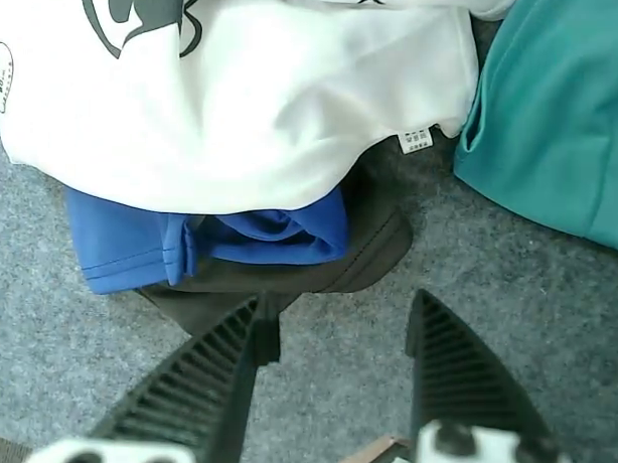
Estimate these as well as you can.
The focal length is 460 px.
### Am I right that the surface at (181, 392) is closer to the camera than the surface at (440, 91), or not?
Yes

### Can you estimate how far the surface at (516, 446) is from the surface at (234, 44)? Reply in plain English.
14.2 cm

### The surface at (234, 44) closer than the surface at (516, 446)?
No

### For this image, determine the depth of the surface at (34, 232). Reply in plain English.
Around 24.0 cm.

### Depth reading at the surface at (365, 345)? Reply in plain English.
23.6 cm from the camera.

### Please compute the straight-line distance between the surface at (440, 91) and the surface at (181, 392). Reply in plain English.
~14.3 cm

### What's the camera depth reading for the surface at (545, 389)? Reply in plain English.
Depth: 23.9 cm.

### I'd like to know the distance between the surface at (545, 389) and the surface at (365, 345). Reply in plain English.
Around 9.4 cm.

